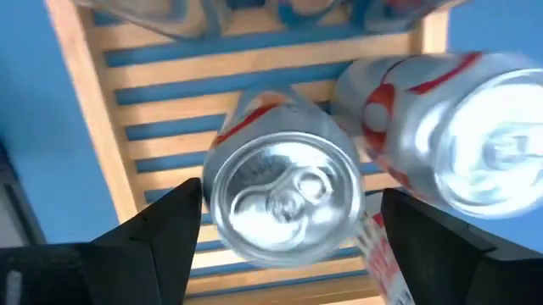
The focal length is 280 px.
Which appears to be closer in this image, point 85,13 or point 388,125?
point 388,125

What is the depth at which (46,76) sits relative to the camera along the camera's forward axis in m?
0.195

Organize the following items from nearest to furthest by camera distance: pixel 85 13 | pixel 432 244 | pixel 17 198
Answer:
pixel 432 244 → pixel 85 13 → pixel 17 198

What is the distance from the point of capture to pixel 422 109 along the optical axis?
8.9 cm

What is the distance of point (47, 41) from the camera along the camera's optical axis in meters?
0.187

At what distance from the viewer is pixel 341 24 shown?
188 millimetres

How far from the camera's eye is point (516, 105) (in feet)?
0.268

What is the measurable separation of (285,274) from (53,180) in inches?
8.37

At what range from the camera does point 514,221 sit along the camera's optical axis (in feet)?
0.833

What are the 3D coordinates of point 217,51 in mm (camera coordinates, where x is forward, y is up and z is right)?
(190, 71, -39)

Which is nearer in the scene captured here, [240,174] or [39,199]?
[240,174]

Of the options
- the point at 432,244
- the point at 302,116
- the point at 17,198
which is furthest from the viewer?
the point at 17,198

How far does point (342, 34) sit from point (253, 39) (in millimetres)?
61

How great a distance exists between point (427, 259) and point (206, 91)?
6.70 inches

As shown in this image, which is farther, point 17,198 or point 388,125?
point 17,198

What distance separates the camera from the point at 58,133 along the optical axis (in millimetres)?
209

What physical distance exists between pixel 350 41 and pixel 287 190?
145mm

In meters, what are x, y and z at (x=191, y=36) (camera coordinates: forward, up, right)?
(0.171, 0.073, -0.051)

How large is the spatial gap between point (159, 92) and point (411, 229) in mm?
182

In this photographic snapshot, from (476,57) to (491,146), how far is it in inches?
1.15

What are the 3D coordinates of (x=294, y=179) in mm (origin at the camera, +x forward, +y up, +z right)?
(90, -8, 7)

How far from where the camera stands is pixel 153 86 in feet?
0.643

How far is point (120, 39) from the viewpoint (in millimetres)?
185
